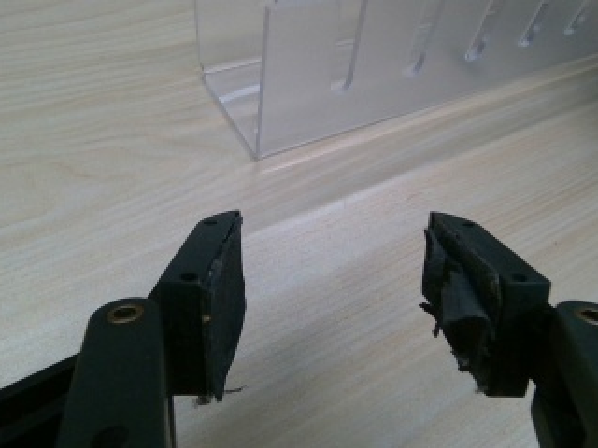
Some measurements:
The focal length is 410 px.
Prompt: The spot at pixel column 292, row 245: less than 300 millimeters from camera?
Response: Yes

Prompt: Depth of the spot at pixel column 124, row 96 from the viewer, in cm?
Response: 19.9 centimeters

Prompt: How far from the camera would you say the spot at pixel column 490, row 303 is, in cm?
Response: 7.6 centimeters

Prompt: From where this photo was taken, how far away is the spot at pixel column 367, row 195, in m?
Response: 0.183 meters

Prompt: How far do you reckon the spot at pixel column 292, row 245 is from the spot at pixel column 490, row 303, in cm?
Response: 9.5 centimeters

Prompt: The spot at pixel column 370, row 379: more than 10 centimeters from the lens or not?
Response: Yes

